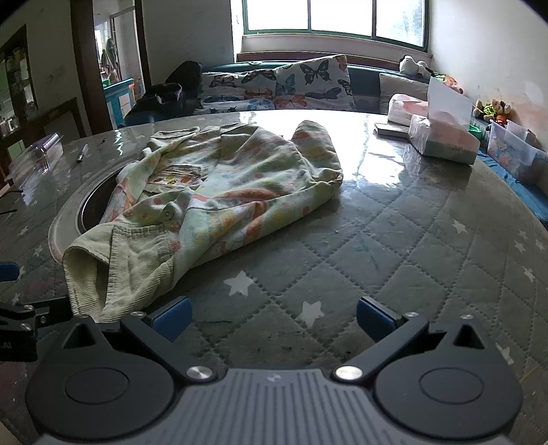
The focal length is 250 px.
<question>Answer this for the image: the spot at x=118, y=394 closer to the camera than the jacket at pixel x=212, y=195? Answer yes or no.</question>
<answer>yes</answer>
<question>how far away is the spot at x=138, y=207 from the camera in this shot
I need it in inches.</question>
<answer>9.7 in</answer>
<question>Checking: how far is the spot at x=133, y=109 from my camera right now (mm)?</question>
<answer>1287 mm</answer>
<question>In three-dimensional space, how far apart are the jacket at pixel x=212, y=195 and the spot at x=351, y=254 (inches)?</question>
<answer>5.9 in</answer>
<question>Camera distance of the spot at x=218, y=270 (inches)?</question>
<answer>8.0 in</answer>
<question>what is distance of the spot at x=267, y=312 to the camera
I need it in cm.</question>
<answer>17.4 cm</answer>
